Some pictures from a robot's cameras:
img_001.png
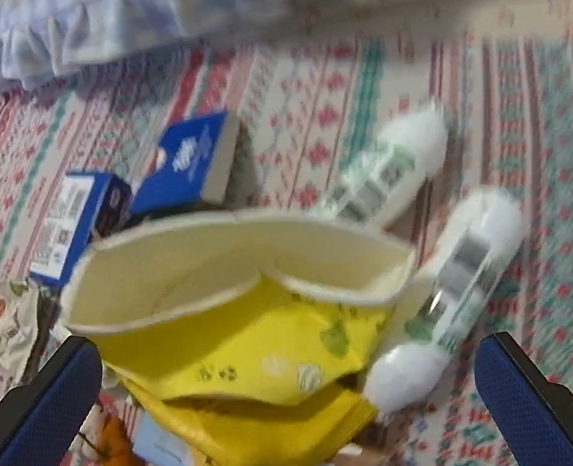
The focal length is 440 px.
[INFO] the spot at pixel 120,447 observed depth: 22.8 cm.
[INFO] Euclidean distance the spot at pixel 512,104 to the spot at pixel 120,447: 30.8 cm.
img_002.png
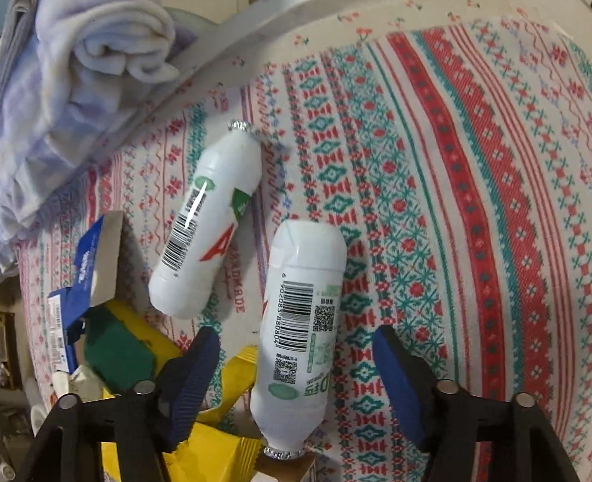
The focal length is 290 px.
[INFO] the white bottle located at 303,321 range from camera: 11.3 cm.
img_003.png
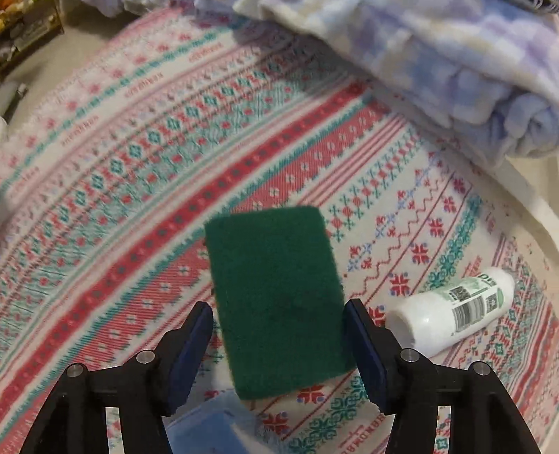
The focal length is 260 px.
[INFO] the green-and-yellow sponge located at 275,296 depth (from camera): 9.1 cm.
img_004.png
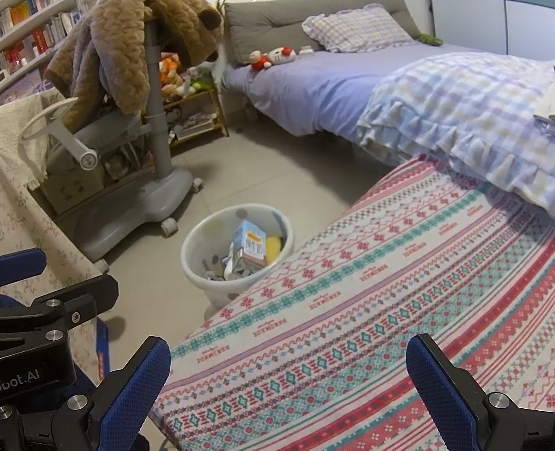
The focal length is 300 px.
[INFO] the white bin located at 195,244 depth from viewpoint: 51.2 cm.
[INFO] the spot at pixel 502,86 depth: 39.9 cm.
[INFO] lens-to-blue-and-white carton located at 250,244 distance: 48.0 cm.
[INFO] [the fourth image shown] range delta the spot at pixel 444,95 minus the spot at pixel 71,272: -13.8 cm.
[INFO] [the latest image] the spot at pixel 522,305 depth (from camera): 25.9 cm.
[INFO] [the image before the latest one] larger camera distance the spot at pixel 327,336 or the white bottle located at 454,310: The white bottle located at 454,310.
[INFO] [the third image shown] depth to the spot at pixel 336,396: 12.5 cm.
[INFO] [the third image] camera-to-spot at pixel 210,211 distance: 15.3 cm.
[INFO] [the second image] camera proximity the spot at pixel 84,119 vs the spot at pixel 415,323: The spot at pixel 415,323.
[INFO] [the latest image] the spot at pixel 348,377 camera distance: 25.7 cm.
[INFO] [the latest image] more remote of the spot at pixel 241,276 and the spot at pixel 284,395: The spot at pixel 241,276.
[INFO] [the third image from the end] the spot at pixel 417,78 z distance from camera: 14.3 cm.
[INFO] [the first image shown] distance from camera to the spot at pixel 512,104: 23.2 cm.
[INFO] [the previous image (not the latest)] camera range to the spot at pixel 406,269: 15.5 cm.
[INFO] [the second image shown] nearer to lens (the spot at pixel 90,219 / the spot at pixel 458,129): The spot at pixel 458,129.
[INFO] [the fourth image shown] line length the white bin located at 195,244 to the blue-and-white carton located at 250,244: 10.4 cm.
